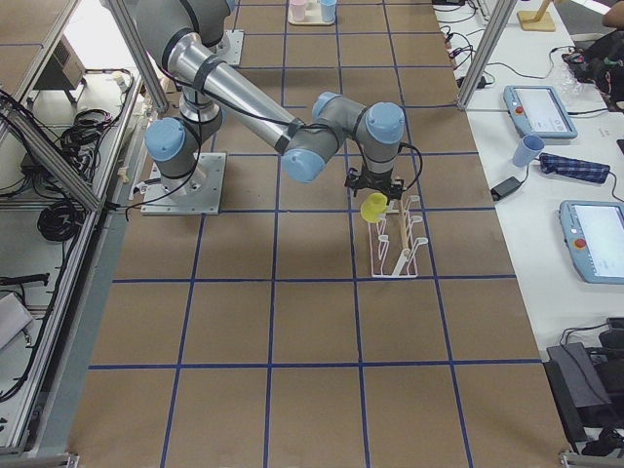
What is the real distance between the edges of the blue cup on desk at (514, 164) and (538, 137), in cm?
12.1
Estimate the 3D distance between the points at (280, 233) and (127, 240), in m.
0.48
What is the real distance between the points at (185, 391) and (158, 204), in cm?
58.9
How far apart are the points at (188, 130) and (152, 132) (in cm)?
9.9
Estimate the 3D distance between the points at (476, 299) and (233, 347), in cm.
69.4
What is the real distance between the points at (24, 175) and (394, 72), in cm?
208.1
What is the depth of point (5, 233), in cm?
187.6
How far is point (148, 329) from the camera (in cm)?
99.5
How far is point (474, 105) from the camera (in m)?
1.52
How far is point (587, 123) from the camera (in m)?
1.47
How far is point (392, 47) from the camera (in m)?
1.61
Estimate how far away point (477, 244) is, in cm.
111.5
